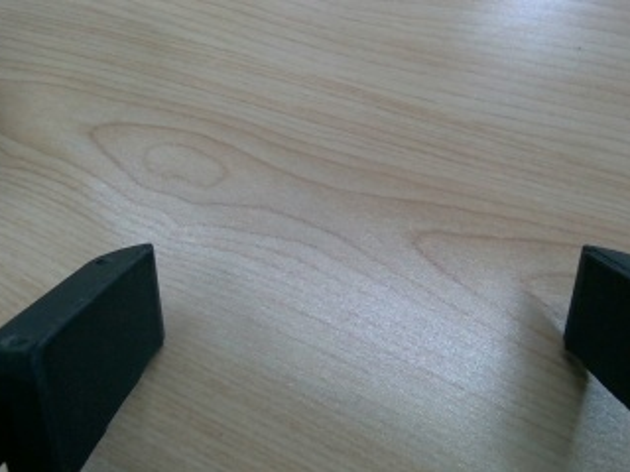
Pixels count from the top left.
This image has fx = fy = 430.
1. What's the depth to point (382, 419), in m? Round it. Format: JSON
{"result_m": 0.09}
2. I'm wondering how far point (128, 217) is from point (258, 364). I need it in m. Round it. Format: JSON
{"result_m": 0.05}
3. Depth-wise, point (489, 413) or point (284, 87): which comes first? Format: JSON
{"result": "point (489, 413)"}
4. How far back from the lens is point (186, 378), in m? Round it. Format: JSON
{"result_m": 0.09}
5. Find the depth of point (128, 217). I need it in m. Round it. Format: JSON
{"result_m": 0.11}
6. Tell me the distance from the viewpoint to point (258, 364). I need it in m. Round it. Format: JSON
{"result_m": 0.09}
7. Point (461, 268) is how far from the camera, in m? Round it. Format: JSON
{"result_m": 0.10}
